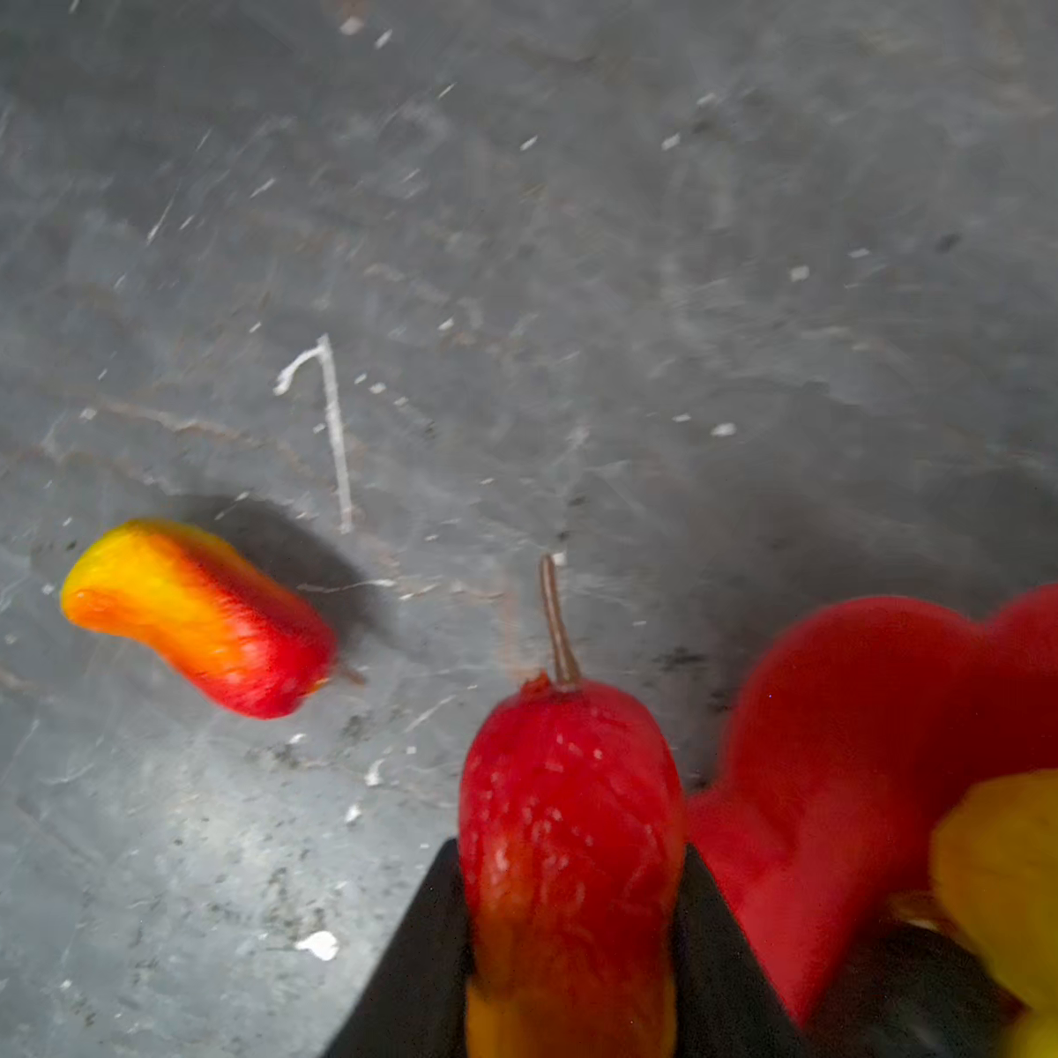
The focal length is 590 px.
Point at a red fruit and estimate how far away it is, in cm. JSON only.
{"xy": [571, 813], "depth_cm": 7.3}
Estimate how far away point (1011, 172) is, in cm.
25.0
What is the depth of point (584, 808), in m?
0.07
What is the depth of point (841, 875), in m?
0.20
